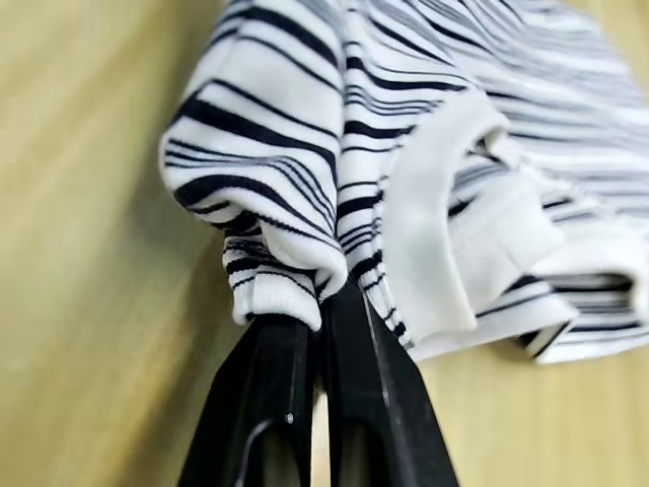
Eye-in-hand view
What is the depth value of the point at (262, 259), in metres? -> 0.076 m
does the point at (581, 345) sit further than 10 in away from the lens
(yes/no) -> no
